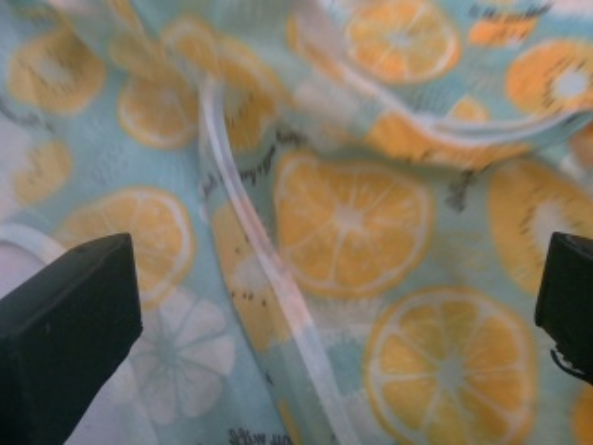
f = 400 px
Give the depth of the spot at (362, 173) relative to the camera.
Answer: 14.7cm.
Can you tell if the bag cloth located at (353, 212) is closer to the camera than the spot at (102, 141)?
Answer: Yes.
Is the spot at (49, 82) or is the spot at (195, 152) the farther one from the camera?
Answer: The spot at (49, 82).
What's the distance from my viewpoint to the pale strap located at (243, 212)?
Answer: 14.4cm.
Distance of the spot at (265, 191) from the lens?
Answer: 14.8cm.
